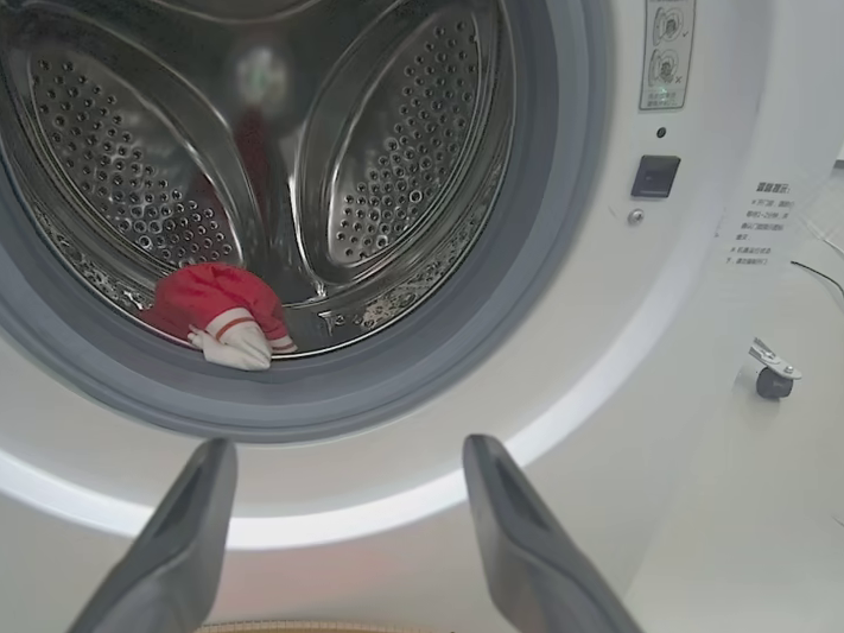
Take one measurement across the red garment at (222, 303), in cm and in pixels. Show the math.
Physical size: about 8.0 cm
Opposite edges: (155, 293), (282, 312)
Apparent size = sqrt((282 - 155)^2 + (312 - 293)^2) = 128 px
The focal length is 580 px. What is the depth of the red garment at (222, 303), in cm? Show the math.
Distance from the camera = focal length * physical size / apparent size = 580 * 8.0 / 128 = 36.2 cm
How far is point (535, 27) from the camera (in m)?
0.268
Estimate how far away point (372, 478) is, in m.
0.398
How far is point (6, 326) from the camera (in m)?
0.316
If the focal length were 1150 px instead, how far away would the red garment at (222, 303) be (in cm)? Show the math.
Distance from the camera = focal length * physical size / apparent size = 1150 * 8.0 / 128 = 71.9 cm
